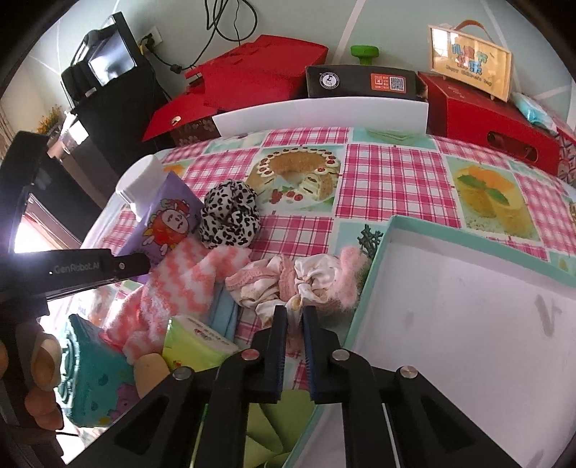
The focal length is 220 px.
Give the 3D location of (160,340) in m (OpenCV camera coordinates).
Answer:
(-0.096, 0.063, 0.133)

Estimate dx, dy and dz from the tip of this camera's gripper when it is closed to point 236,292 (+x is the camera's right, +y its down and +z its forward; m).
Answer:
(-0.041, -0.009, 0.023)

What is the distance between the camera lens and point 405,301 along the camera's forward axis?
14.0 centimetres

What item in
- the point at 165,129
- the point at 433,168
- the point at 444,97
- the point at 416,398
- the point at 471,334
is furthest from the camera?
the point at 165,129

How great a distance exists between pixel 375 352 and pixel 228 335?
4.13 inches

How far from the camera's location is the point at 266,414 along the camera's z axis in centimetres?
11.8

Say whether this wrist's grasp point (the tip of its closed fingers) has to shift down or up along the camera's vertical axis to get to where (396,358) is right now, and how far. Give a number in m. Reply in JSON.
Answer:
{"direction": "down", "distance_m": 0.032}

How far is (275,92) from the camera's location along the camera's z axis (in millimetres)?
310

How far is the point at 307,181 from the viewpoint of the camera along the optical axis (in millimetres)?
234

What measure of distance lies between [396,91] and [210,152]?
32.6 centimetres

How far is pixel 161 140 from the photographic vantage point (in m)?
0.571

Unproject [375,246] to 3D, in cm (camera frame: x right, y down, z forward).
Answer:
(6.9, -0.6, 17.3)

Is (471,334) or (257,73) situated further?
(257,73)

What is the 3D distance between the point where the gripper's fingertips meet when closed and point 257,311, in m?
0.023

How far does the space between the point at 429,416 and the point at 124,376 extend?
0.184 meters

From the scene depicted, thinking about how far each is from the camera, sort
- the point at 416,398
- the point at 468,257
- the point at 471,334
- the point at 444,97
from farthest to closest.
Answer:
the point at 444,97 → the point at 468,257 → the point at 471,334 → the point at 416,398

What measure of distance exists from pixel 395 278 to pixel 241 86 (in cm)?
40.2

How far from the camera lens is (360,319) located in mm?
125

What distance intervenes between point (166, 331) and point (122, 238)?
0.771 feet

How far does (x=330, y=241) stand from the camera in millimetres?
187

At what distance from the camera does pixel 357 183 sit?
216mm

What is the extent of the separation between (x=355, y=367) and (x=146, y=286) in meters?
0.172

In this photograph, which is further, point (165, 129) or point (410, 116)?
point (165, 129)

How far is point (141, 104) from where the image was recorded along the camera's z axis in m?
0.462

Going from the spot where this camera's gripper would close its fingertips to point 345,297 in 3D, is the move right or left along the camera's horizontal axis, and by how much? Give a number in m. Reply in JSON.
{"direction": "right", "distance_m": 0.029}

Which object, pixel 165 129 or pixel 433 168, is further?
pixel 165 129

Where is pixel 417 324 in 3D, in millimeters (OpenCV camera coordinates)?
(86, 48, 129)
